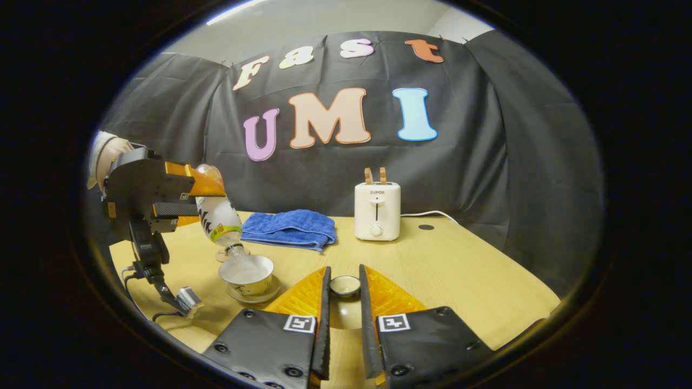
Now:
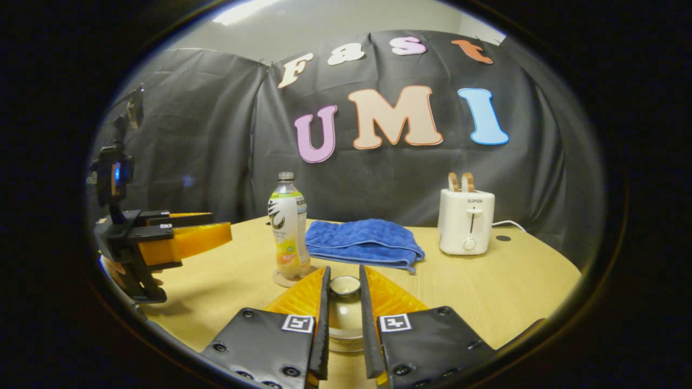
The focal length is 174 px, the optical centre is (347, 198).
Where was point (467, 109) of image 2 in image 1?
[398, 108]
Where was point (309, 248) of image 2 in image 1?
[245, 235]
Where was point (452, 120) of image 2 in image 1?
[383, 119]
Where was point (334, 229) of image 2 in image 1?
[268, 219]
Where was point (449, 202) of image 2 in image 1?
[357, 194]
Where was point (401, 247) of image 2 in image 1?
[315, 231]
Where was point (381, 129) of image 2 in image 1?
[315, 130]
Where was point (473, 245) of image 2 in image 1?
[380, 231]
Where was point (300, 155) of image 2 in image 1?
[247, 154]
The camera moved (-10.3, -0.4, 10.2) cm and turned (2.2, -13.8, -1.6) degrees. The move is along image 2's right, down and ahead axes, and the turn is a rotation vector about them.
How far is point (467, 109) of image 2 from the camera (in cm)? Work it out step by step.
Same point in image 1: (398, 108)
Lens distortion: too large to triangulate
Estimated depth ≈ 50.4 cm
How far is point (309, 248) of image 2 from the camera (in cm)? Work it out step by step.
Same point in image 1: (245, 235)
Lens distortion: too large to triangulate
Estimated depth ≈ 43.3 cm
